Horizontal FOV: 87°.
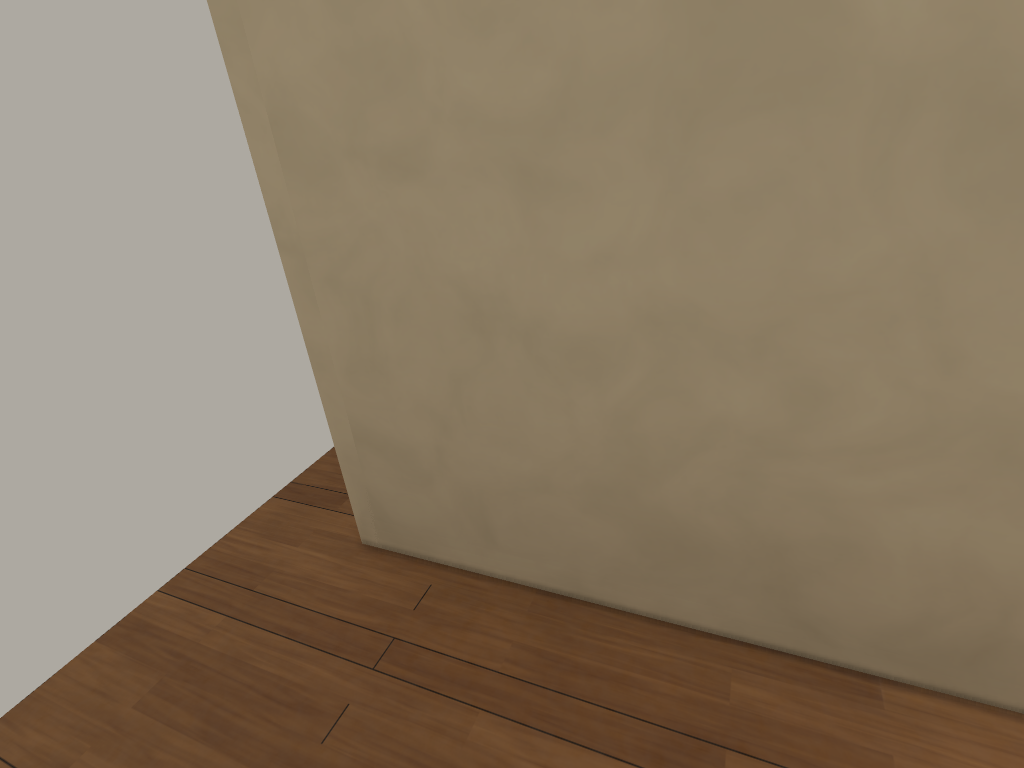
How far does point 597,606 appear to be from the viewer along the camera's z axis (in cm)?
214.2

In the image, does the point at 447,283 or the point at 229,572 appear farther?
the point at 229,572

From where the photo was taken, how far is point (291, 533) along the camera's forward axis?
2.722m

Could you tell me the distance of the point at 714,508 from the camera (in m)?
1.744

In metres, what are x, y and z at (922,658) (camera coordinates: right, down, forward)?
(1.279, 0.855, 1.689)

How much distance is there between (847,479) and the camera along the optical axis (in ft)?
5.021

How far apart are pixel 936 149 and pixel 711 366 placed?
68.0 cm

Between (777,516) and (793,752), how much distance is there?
0.685m

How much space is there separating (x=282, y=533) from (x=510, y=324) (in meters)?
1.787

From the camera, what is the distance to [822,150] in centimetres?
121.8

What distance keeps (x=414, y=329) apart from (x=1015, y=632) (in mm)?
2015

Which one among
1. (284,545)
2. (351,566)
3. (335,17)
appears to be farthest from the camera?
(284,545)

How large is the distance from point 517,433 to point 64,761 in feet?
6.064

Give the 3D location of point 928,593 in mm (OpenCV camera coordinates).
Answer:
(1219, 613, 1586)

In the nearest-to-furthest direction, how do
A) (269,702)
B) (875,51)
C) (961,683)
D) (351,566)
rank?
(875,51) < (961,683) < (269,702) < (351,566)

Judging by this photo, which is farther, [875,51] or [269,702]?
[269,702]

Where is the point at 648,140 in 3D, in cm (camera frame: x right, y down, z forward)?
(33.9, -60.5, 134.8)

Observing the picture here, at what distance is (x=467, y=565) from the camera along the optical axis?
2365 mm

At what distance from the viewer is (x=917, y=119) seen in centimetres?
113.2

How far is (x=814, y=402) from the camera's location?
1472mm

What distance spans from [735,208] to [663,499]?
0.944 m

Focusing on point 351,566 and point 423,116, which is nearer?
point 423,116

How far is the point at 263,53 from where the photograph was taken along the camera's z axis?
1.657m
